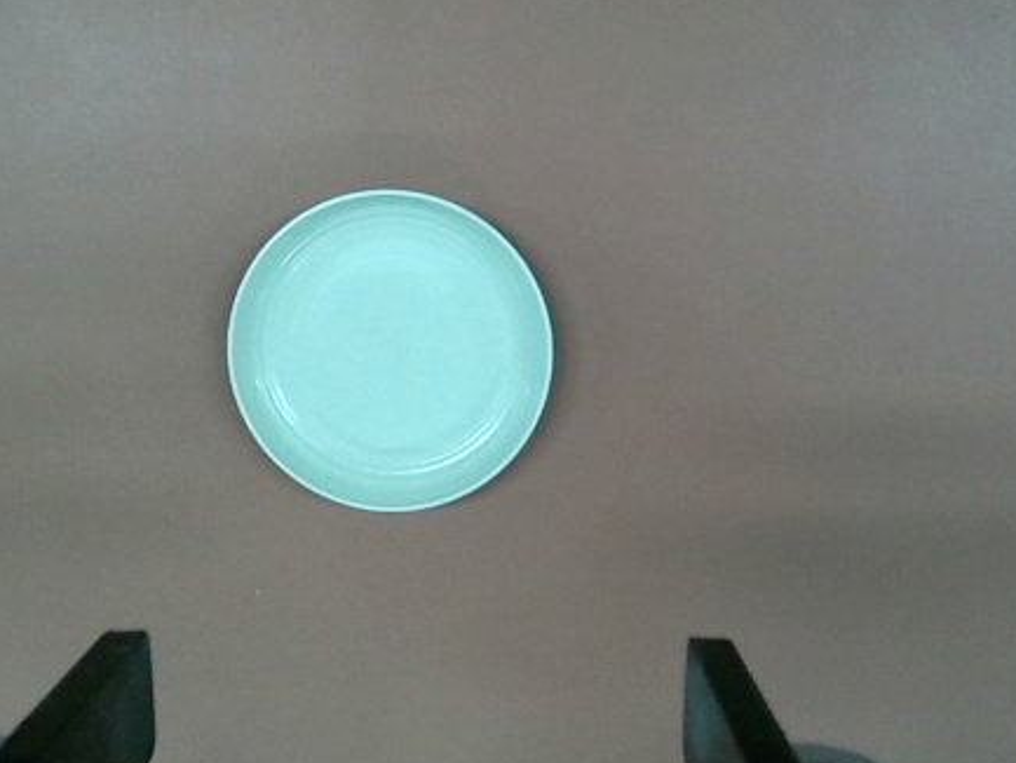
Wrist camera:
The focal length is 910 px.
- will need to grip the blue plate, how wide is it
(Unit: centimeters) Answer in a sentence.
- It measures about 19.8 centimeters.
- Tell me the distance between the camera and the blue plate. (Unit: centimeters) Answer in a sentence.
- The camera is 57.3 centimeters from the blue plate.
